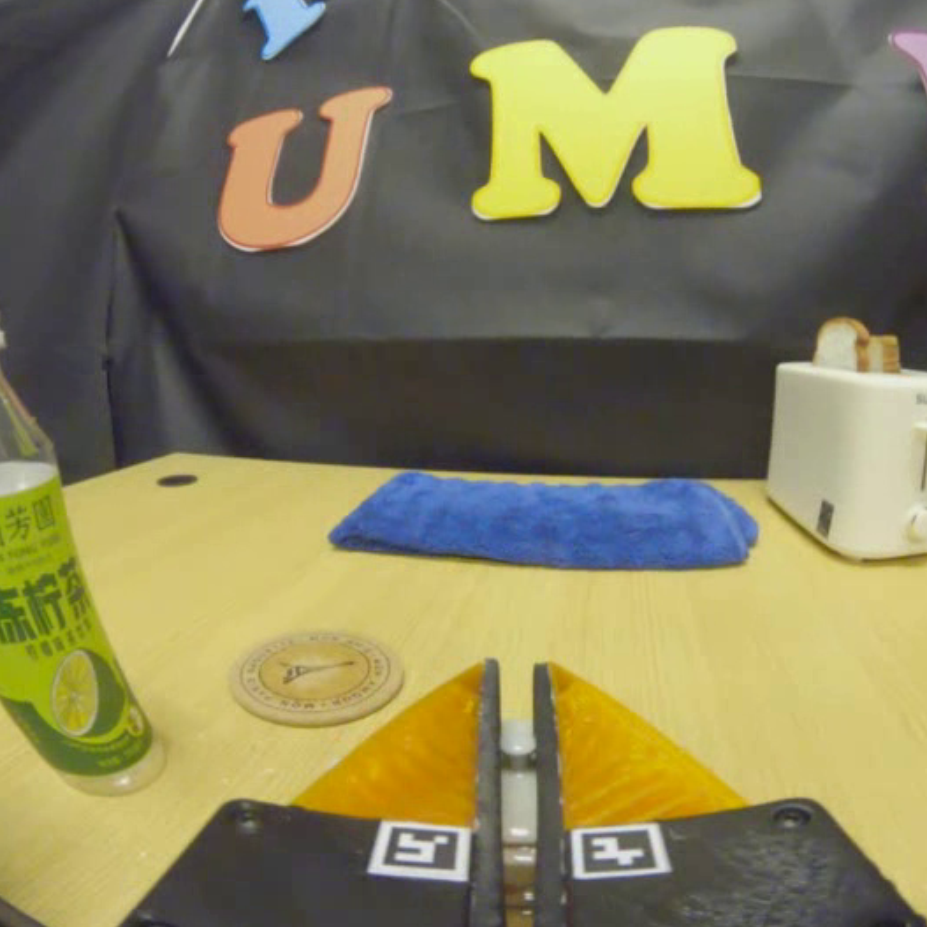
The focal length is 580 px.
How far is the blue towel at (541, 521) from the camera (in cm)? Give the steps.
Real span ≈ 36.8 cm
Opposite edges: (349, 515), (757, 528)
Apparent span = √((757 - 349)² + (528 - 515)²) = 408 px
Depth = focal length × real span / apparent span = 580 × 36.8 / 408 = 52.3 cm
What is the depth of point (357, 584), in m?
0.401
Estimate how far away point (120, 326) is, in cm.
92.1
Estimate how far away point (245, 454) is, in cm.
94.1
